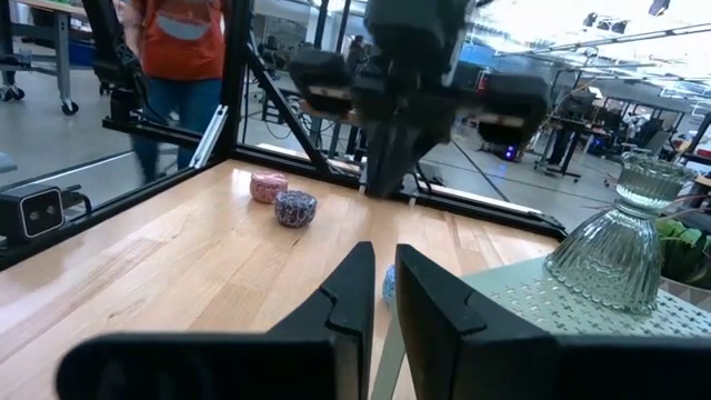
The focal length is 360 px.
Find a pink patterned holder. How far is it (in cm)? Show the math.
Position in the image: (270, 182)
Edge pixels: (266, 202), (270, 172)
Size in pixels = √((270 − 266)² + (202 − 172)²) = 30 px
Physical size ≈ 5.2 cm
Depth = focal length × physical size / size in pixels = 360 × 5.2 / 30 = 62.4 cm
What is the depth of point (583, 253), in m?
0.238
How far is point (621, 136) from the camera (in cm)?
454.9
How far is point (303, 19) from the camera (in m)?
3.371
